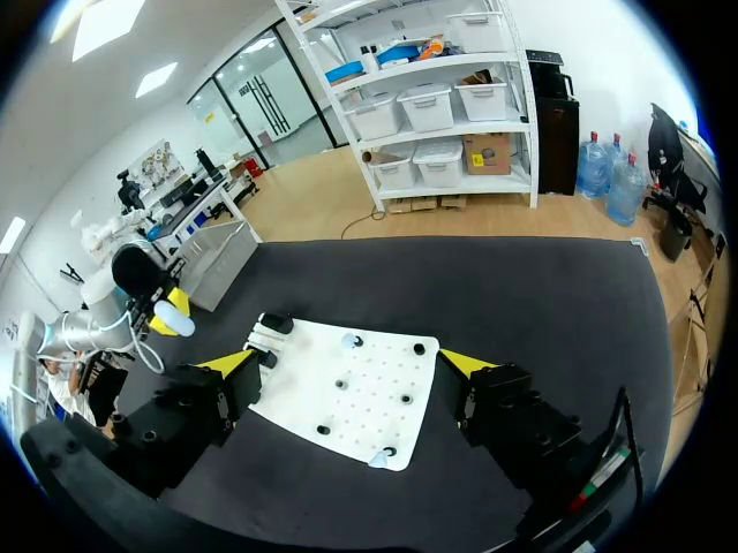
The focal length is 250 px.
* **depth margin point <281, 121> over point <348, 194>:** 3.7 ft.
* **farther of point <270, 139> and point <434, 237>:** Point <270, 139>.
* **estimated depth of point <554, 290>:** 0.8 ft.
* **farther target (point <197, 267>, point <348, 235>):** Point <348, 235>.
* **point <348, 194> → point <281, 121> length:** 7.7 ft.
